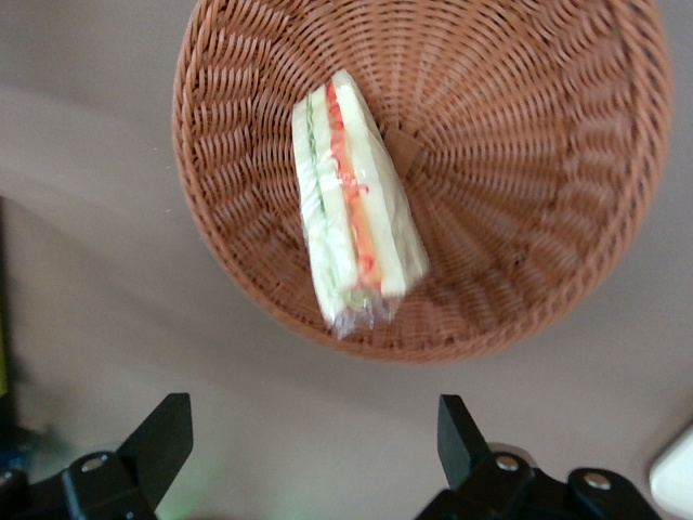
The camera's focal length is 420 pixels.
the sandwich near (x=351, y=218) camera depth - 8.8 inches
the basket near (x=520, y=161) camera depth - 11.0 inches
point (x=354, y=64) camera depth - 10.8 inches
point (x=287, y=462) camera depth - 18.4 inches
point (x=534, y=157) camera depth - 10.8 inches
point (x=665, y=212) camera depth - 11.2 inches
